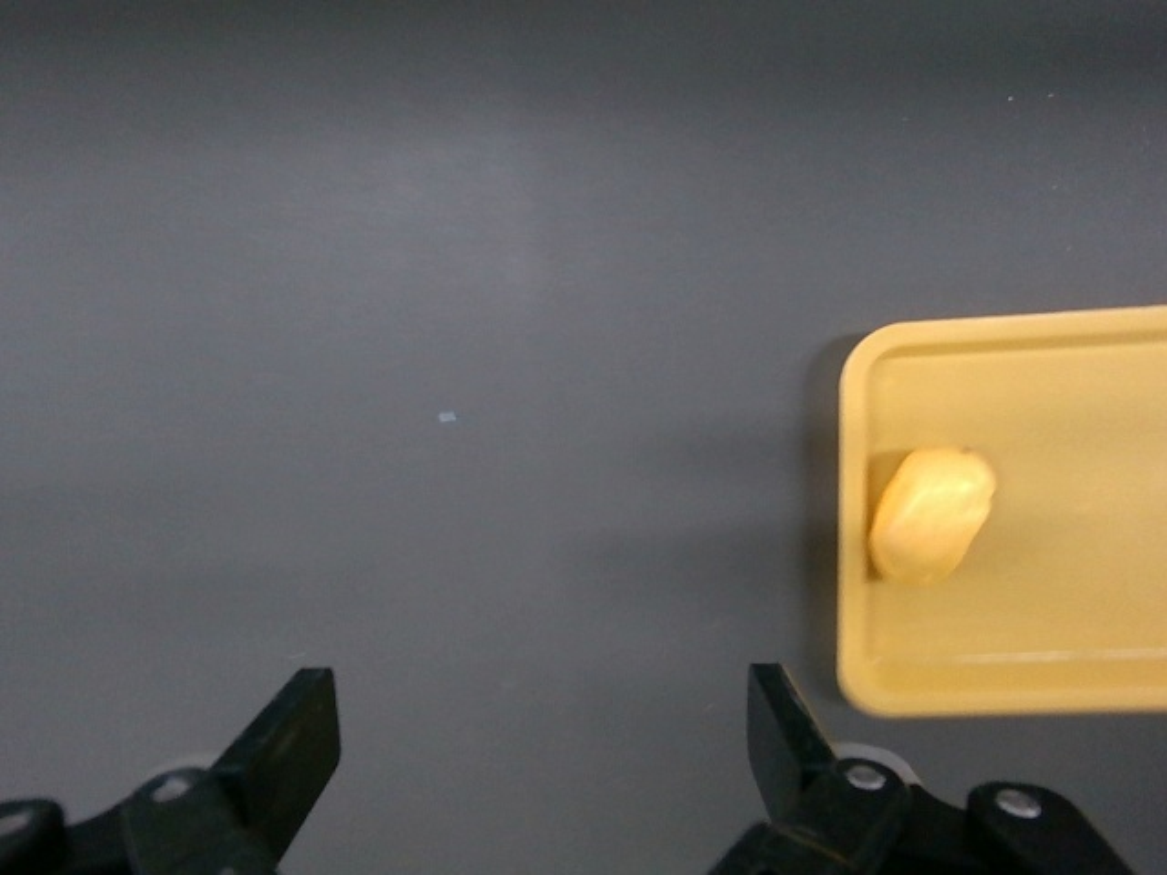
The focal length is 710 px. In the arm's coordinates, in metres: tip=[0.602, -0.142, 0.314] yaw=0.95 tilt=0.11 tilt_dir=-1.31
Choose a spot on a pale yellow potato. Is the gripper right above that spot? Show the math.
Pale yellow potato: at (938, 496)
Where the gripper would land: (607, 455)
Offset right in the picture ≈ 0.200 m
Offset up in the picture ≈ -0.017 m
Picture right, in the arm's axes = (cos(yaw), sin(yaw)) = (cos(0.95), sin(0.95)) = (0.582, 0.813)
Picture up, in the arm's axes = (-sin(yaw), cos(yaw)) = (-0.813, 0.582)
Move = offset right · picture right + offset up · picture up = 0.200 · (0.582, 0.813) + (-0.017) · (-0.813, 0.582) = (0.130, 0.153) m
Target = tip + move = (0.602, -0.142) + (0.130, 0.153) = (0.732, 0.011) m
Distance to move = √(0.130² + 0.153²) = 0.201 m
Lined up (within 0.02 m)? 0.201 ≥ 0.02, so no
